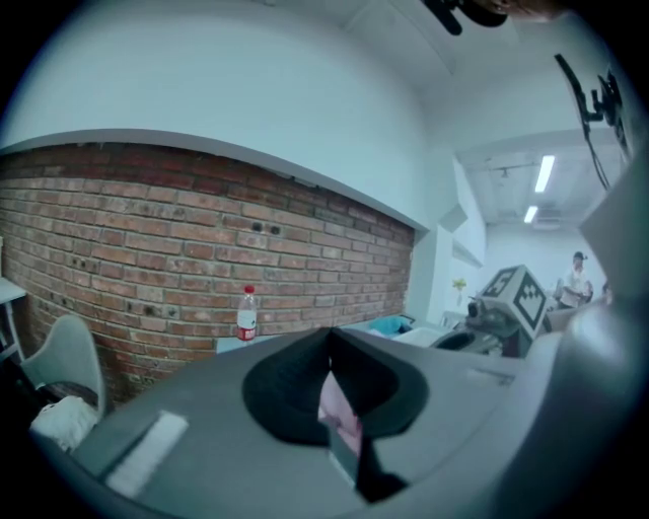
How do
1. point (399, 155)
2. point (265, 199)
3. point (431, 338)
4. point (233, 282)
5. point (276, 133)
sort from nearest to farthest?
point (431, 338), point (276, 133), point (233, 282), point (265, 199), point (399, 155)

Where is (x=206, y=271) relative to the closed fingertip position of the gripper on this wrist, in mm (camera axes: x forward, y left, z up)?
(353, 437, -5)

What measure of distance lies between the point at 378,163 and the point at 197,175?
81.3 centimetres

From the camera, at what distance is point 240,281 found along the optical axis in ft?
1.738

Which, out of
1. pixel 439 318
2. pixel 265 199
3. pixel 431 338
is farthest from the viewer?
pixel 439 318

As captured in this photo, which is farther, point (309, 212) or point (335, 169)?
point (309, 212)

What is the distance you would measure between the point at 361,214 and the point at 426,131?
4.111ft

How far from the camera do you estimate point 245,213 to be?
52.8 centimetres

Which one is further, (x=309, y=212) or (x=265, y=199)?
(x=309, y=212)

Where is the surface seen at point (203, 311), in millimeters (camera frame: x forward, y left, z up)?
(454, 454, -210)

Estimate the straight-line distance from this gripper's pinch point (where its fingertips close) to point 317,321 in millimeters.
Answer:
670

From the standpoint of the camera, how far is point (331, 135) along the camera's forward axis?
54.6 centimetres

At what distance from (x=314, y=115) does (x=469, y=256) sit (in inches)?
119.26

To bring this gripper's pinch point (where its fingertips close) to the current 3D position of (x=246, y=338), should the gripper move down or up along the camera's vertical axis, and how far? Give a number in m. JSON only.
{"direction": "down", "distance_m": 0.239}

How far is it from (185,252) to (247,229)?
0.244m

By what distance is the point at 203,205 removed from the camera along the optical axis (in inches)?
17.46

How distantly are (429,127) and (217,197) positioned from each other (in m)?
1.834

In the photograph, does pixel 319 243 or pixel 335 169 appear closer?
pixel 335 169

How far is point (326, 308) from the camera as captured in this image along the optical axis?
2.423ft

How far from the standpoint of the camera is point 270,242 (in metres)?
0.585

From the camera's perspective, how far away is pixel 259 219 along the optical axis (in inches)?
21.87

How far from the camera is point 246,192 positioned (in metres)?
0.523

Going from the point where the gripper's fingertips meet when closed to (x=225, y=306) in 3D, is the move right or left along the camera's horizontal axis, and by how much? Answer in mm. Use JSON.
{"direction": "left", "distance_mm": 388}

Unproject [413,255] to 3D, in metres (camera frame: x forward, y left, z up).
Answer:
(1.151, -0.708, -0.009)

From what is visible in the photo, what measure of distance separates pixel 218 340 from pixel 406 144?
152.0 centimetres

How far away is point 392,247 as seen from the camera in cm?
100.6

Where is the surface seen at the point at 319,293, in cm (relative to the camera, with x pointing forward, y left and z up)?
(71.5, 3.2, -18.5)
